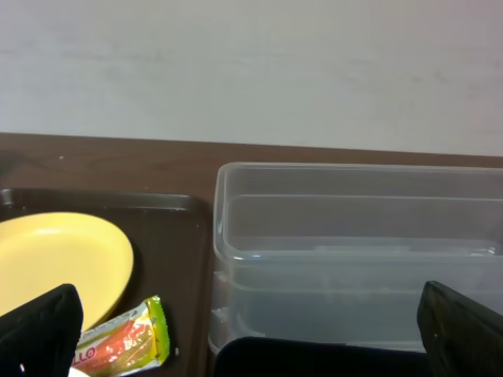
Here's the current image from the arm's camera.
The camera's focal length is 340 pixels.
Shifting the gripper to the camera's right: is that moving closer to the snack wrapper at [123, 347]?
no

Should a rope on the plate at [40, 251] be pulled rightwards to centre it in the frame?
yes

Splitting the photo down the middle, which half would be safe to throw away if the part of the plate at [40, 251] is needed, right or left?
right

